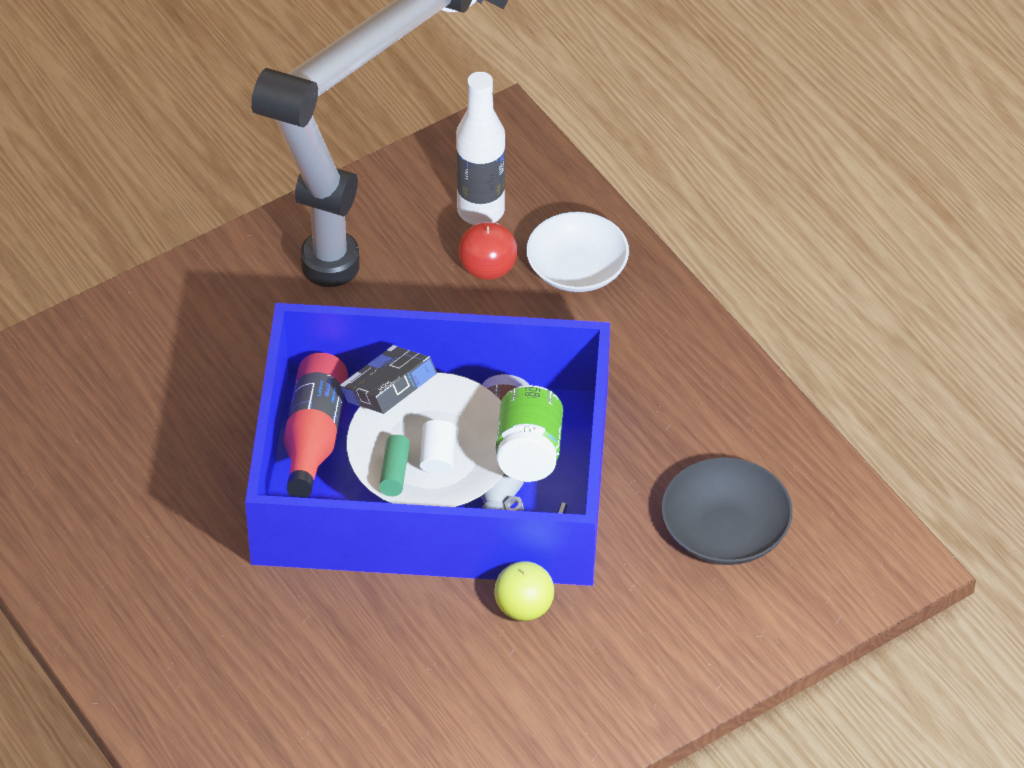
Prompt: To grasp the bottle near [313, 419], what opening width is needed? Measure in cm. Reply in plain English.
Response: roughly 6 cm

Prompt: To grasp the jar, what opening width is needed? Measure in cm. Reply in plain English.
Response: roughly 7 cm

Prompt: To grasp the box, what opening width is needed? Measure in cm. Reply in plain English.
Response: roughly 10 cm

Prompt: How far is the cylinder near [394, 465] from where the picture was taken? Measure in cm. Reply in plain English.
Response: The depth is 420 cm.

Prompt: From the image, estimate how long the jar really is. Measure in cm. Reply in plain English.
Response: around 11 cm

